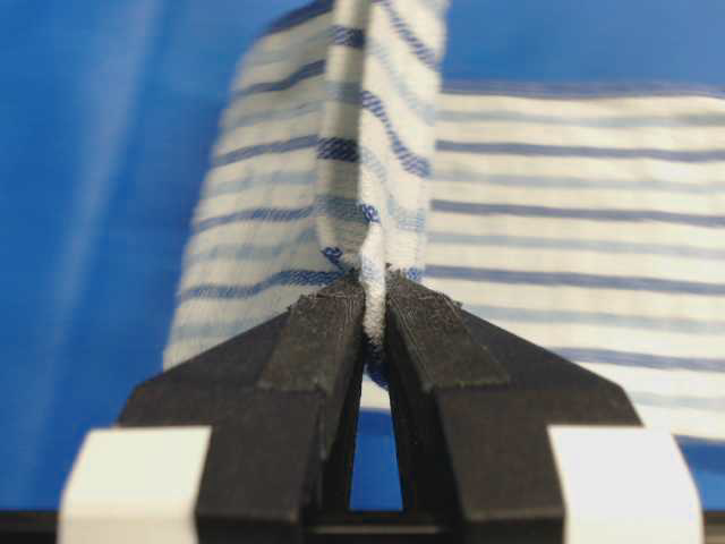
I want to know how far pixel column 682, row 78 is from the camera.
about 0.272 m
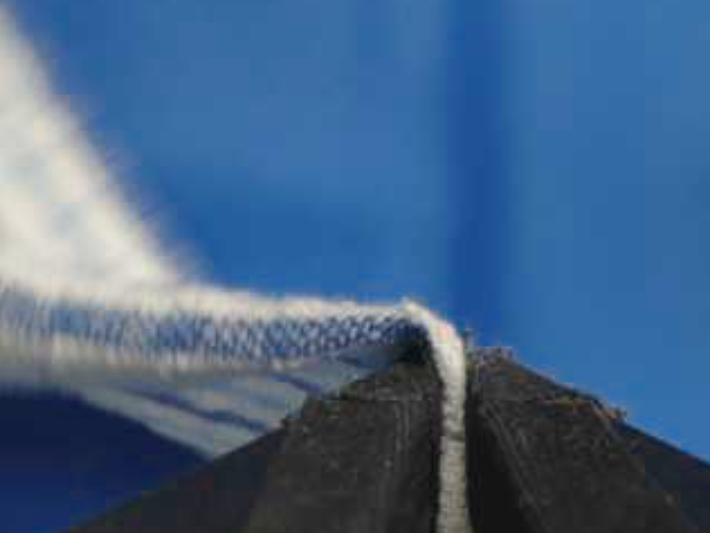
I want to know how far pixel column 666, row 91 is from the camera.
about 0.315 m
